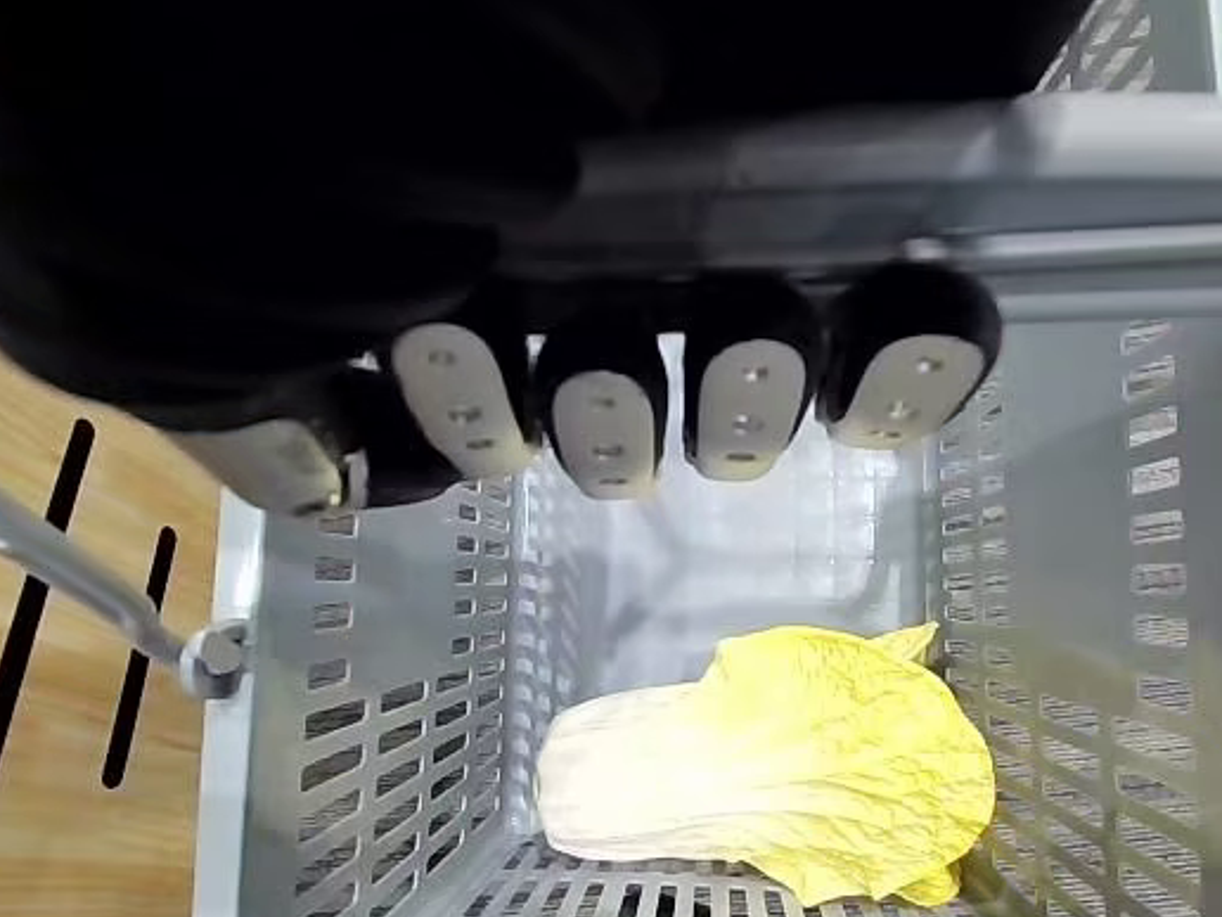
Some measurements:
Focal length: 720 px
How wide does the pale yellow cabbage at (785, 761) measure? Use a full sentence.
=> To fit around the pale yellow cabbage at (785, 761), the fingers should spread 9.8 cm.
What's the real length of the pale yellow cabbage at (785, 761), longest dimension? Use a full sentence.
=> Measured end to end, the pale yellow cabbage at (785, 761) is approximately 18.5 cm.
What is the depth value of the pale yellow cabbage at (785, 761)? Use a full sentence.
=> Seen from the camera, the pale yellow cabbage at (785, 761) lies at a depth of 30.0 cm.
